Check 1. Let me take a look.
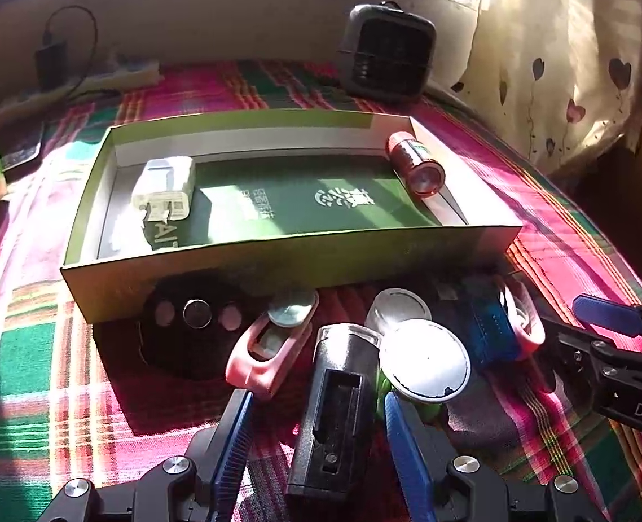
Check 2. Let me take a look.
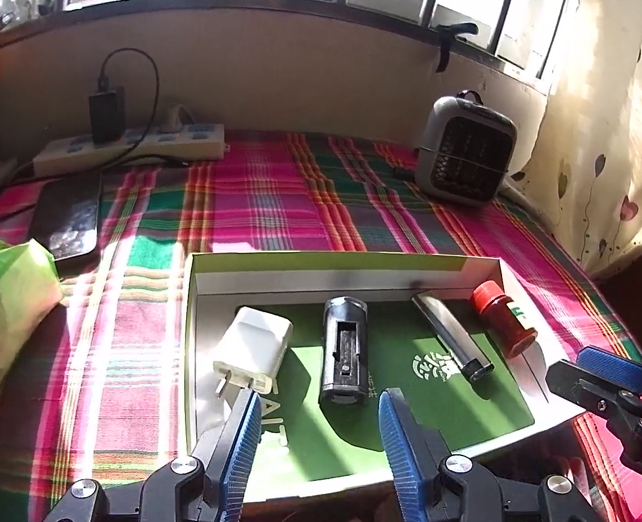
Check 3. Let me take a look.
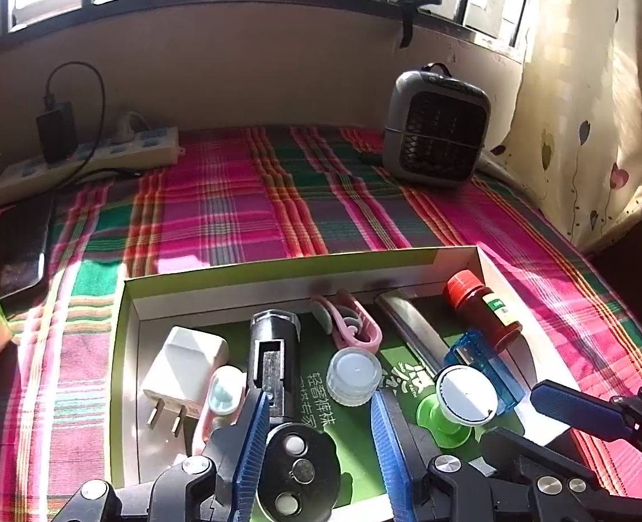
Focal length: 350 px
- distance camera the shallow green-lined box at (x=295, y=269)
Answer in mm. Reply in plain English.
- The depth is 205 millimeters.
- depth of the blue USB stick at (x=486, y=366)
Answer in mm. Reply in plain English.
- Somewhere near 173 millimeters.
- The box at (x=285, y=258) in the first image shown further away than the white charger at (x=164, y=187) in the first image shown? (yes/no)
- No
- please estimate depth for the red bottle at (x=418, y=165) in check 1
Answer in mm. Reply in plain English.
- Around 224 millimeters.
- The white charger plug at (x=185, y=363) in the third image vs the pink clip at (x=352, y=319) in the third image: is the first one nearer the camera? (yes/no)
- Yes
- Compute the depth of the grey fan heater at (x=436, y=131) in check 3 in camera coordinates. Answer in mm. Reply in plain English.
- 351 millimeters, roughly.
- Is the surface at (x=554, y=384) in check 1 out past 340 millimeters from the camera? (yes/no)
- No
